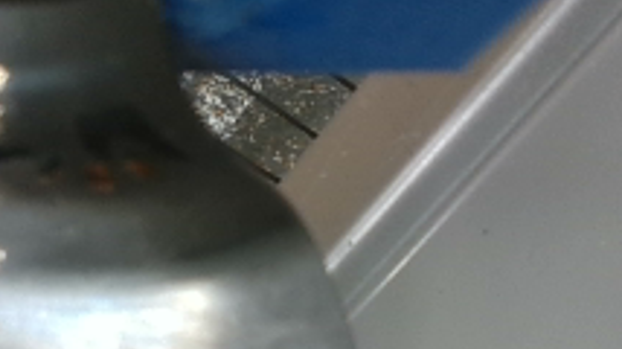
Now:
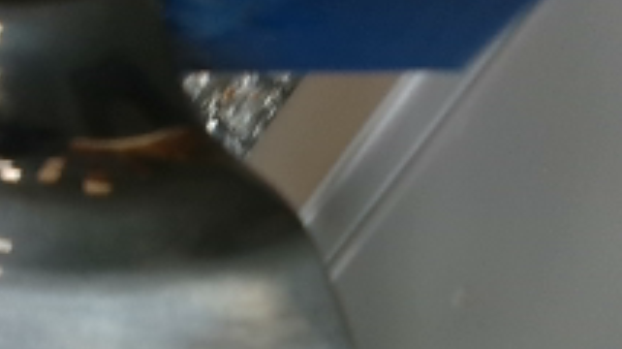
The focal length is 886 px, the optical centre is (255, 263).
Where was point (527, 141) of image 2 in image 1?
[407, 339]
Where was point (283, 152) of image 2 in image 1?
hidden
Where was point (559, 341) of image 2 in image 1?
out of view
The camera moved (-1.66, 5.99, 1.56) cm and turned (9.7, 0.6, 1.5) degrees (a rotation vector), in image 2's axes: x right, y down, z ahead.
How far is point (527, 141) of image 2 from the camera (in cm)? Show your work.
Same point in image 1: (407, 339)
Lens distortion: small
Without the rotation = (407, 339) rotated by (-9.7, -0.6, -1.5) degrees = (406, 489)
Disparity in y = 489 - 141 = 348 px
Pixels from centre = 489 - 263 = 226 px
Depth = (focal length * move down - pixels from centre * move ahead) / disparity = (886 * 5.99 - 226 * 1.56) / 348 = (5307.14 - 352.56) / 348 = 4954.58 / 348 = 14.2 cm
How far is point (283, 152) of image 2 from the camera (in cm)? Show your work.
Same point in image 1: hidden, so can't triangulate
Estimated depth ≈ 15.6 cm
